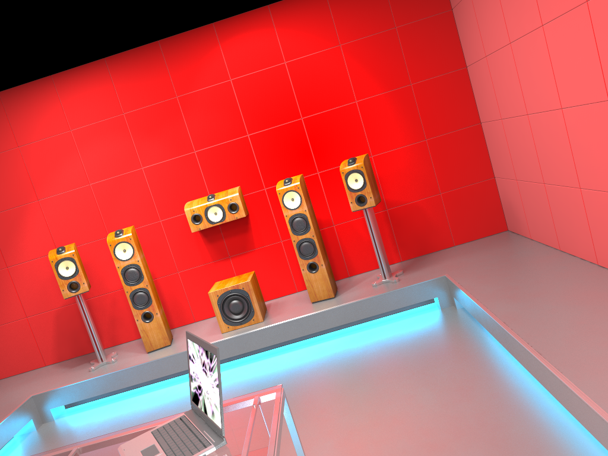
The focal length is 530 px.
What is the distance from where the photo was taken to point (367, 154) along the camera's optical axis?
4.29 metres

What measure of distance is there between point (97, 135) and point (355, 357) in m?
2.98

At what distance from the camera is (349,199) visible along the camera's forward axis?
4.23 meters

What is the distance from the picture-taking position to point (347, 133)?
4.66m

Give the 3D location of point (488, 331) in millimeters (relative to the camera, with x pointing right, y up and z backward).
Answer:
(1114, -622, -3182)

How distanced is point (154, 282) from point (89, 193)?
990 mm

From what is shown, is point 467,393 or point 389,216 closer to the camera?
point 467,393

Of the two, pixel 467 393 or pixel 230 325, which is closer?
pixel 467 393

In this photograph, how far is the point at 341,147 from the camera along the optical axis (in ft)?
15.4

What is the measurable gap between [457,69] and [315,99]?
1.26m

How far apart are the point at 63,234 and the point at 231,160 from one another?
66.7 inches

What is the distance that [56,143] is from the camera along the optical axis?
4.70 m

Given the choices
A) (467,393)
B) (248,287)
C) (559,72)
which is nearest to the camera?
(467,393)

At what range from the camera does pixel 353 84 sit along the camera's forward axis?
460cm

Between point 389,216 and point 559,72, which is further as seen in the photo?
point 389,216

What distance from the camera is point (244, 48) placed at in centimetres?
457

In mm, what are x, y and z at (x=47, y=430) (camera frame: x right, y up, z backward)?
(-1986, -1564, -4072)

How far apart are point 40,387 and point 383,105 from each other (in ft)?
12.3

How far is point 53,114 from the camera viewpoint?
467cm

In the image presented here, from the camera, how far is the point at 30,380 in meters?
4.68

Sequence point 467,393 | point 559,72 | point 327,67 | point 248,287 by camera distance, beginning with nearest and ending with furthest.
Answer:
point 467,393
point 559,72
point 248,287
point 327,67

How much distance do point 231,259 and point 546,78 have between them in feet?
9.66

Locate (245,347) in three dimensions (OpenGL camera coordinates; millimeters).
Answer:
(-458, -933, -4125)
